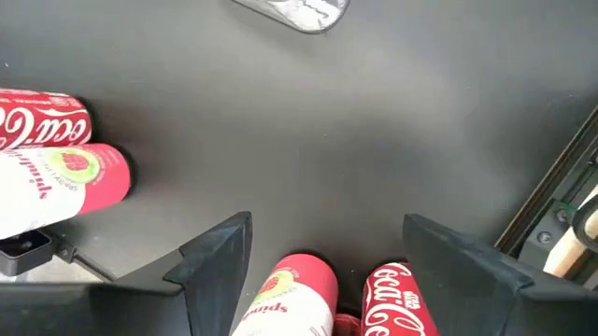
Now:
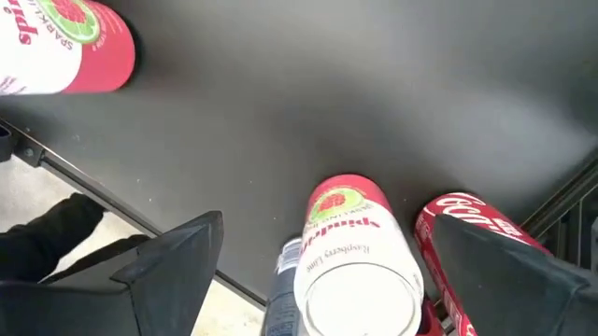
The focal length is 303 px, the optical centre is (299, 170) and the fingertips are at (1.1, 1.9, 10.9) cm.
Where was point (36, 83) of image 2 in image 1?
[52, 218]
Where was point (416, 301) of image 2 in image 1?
out of view
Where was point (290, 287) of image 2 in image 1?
out of view
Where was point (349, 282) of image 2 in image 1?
out of view
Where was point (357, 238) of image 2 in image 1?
[263, 323]
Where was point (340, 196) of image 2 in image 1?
[276, 280]
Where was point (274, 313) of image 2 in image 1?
out of view
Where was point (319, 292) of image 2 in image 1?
out of view
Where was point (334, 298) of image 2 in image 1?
out of view
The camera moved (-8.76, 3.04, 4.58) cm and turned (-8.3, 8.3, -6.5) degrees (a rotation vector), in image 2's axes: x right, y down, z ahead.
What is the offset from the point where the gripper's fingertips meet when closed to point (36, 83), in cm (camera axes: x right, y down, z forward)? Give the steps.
In image 1: (52, 218)
Lens distortion: small
With the camera's turn undone = (52, 218) rotated by (8.3, -8.3, 6.5) degrees = (-31, 143)
Shift in x = -31 - 36 = -67 px
Pixels from centre = -31 - 299 = -330 px
Depth = (focal length · move right - pixels from centre · move ahead) / shift = (303 · (-8.76) - (-330) · 4.58) / (-67) = (-2654.28 - (-1511.4)) / (-67) = -1142.88 / (-67) = 17.1 cm
Right of the camera ≈ -15.0 cm
Down from the camera ≈ -5.0 cm
From the fingertips = (right, down, depth) - fingertips = (-15.0, -5.0, 17.1) - (1.1, 1.9, 10.9) = (-16.1, -6.9, 6.2) cm
If I closed now, would that point be between the fingertips? no
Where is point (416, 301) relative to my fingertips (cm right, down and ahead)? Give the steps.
In image 1: out of view, so can't triangulate
Depth ≈ 14.5 cm
Right of the camera = (x - centre x) · depth / focal length = (416 - 299) · 14.5 / 303 = 5.6 cm
Down from the camera = (y - centre y) · depth / focal length = (301 - 170) · 14.5 / 303 = 6.3 cm
From the fingertips = (right, down, depth) - fingertips = (5.6, 6.3, 14.5) - (1.1, 1.9, 10.9) = (4.5, 4.4, 3.6) cm
If I closed now, would that point be between the fingertips? no
